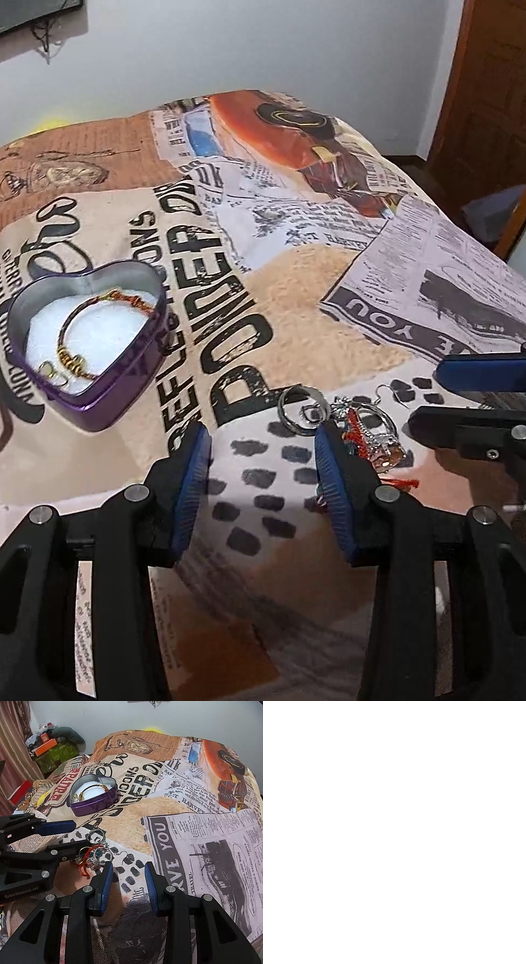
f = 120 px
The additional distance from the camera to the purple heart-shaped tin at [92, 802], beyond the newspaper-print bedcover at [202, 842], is 51 mm.
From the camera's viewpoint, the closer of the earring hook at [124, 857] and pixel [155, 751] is the earring hook at [124, 857].
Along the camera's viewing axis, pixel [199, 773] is 307 mm out.
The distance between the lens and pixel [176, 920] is 51 mm.
